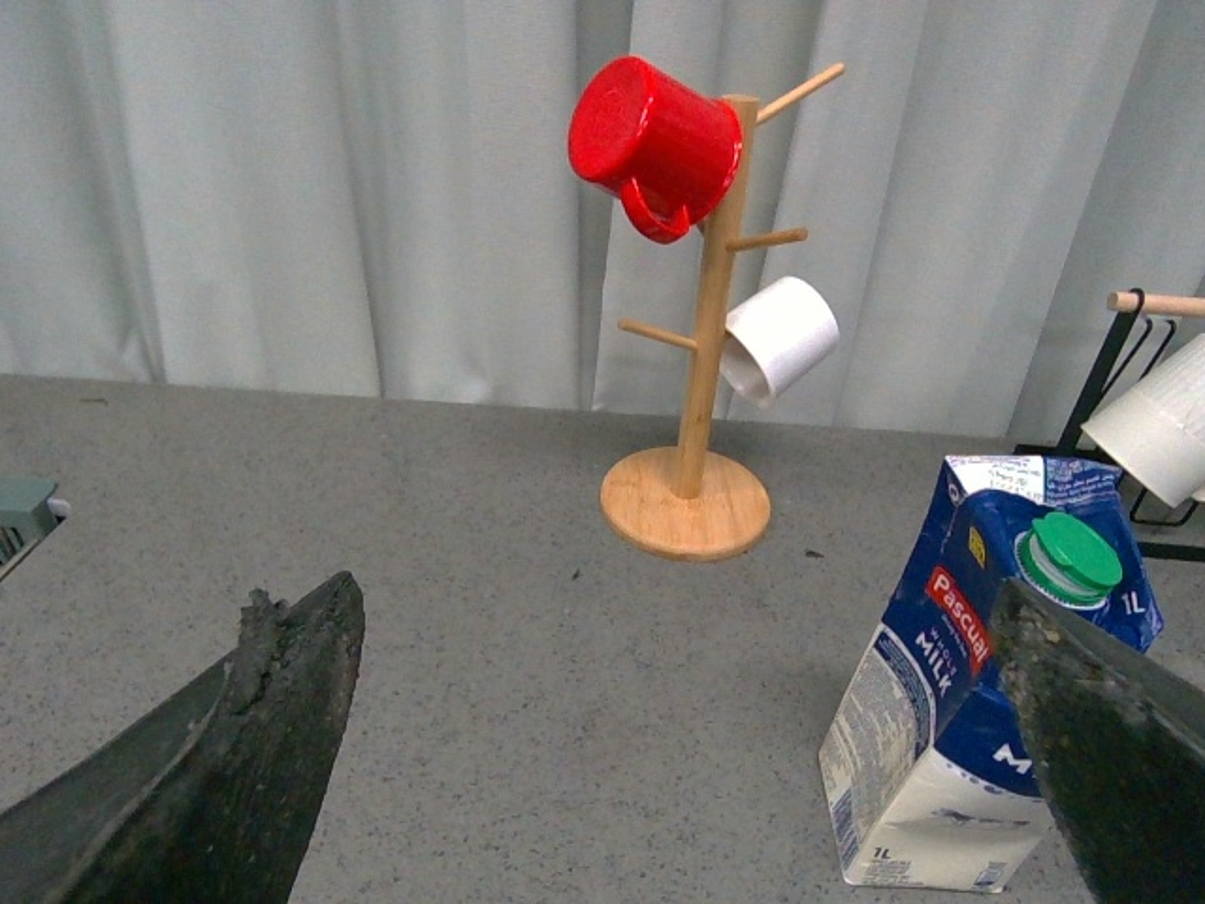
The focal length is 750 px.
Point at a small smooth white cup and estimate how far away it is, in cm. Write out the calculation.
Position in the image: (782, 339)
Edges: (724, 379), (822, 297)
Size in the image = sqrt((822 - 724)^2 + (379 - 297)^2) = 128 px
Physical size: about 8.9 cm
Distance from the camera = focal length * physical size / size in the image = 750 * 8.9 / 128 = 52.1 cm
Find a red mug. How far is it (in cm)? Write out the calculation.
Position in the image: (650, 123)
Edges: (574, 112), (727, 190)
Size in the image = sqrt((727 - 574)^2 + (190 - 112)^2) = 172 px
Physical size: about 9.3 cm
Distance from the camera = focal length * physical size / size in the image = 750 * 9.3 / 172 = 40.6 cm
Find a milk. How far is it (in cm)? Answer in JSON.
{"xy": [980, 707], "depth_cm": 26.5}
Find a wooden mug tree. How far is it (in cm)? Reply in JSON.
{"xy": [695, 377], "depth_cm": 51.2}
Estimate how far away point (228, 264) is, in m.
0.63
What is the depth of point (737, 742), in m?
0.41
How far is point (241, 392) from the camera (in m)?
0.69
